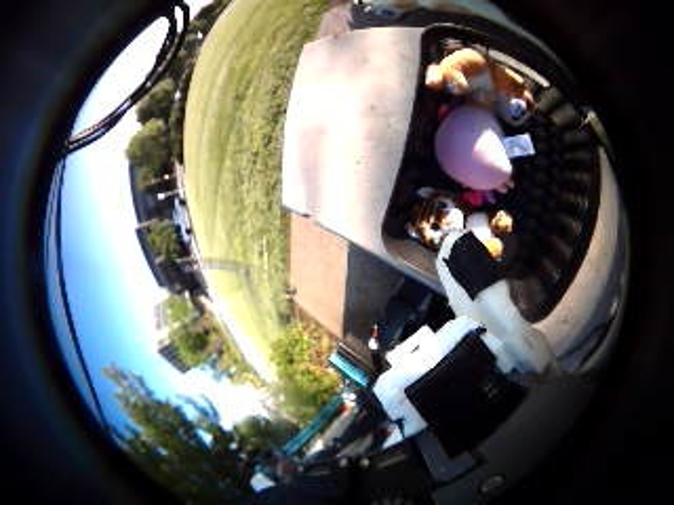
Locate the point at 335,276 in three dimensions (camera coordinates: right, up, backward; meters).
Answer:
(0.004, -0.246, -1.374)

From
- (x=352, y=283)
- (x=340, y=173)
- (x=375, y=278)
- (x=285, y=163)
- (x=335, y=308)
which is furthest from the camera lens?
(x=335, y=308)

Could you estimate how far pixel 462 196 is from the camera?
22.6 centimetres

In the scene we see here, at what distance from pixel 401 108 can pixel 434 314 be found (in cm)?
51.8

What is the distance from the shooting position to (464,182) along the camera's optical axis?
18.8cm

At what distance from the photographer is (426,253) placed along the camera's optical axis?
23.9cm

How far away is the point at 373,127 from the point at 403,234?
0.238 metres

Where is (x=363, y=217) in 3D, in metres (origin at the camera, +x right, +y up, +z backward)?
(0.070, 0.077, -0.396)

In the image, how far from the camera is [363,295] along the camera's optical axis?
124.5 centimetres

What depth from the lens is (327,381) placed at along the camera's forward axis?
4.833 ft

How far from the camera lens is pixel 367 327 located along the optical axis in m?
1.349

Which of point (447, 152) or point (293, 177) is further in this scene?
point (293, 177)

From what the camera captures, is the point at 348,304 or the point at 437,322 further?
the point at 348,304

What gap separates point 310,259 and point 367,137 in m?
1.294

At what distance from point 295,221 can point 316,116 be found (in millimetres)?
1150

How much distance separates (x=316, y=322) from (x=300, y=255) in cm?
93.6

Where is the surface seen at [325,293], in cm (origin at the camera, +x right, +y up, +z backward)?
(-10.1, -45.1, -156.1)

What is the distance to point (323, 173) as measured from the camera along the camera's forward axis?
1.356 feet

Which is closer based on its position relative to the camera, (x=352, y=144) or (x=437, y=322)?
(x=352, y=144)

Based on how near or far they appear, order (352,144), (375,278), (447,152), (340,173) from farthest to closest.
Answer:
(375,278) > (340,173) > (352,144) > (447,152)

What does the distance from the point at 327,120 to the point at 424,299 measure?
67.1cm

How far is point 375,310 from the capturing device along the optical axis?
1218mm

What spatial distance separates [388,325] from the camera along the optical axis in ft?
1.921
